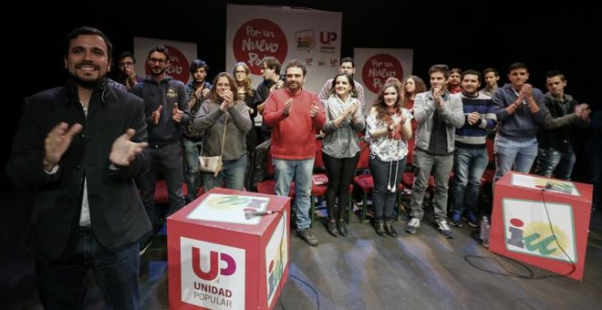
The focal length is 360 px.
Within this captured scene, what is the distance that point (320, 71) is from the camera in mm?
4910

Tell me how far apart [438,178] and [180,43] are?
3.40 metres

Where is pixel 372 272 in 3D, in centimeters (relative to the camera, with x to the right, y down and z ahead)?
(53, 87, 263)

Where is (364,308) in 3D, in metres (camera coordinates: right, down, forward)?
(0.39, 0.94, 2.18)

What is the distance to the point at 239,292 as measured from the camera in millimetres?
1767

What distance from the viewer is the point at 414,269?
8.79 feet

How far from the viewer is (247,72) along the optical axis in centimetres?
344

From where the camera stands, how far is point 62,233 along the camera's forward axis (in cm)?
124

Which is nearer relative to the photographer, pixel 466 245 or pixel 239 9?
pixel 466 245

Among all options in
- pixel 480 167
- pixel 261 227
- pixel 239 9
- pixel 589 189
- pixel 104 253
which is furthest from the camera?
pixel 239 9

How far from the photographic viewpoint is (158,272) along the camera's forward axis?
2543 mm

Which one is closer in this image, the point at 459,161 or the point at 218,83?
the point at 218,83

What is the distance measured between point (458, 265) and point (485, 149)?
125 centimetres

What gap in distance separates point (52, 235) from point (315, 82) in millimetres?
4020

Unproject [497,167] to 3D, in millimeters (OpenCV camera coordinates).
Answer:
(1929, 121, 3494)

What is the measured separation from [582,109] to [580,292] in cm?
197

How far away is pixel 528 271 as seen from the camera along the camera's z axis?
267 centimetres

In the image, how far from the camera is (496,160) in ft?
11.5

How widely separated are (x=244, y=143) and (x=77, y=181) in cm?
168

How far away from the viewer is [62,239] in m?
1.24

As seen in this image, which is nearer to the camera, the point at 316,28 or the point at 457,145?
the point at 457,145

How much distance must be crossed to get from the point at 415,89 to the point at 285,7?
2.05m

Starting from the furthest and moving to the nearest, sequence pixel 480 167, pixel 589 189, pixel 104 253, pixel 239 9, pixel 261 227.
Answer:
1. pixel 239 9
2. pixel 480 167
3. pixel 589 189
4. pixel 261 227
5. pixel 104 253
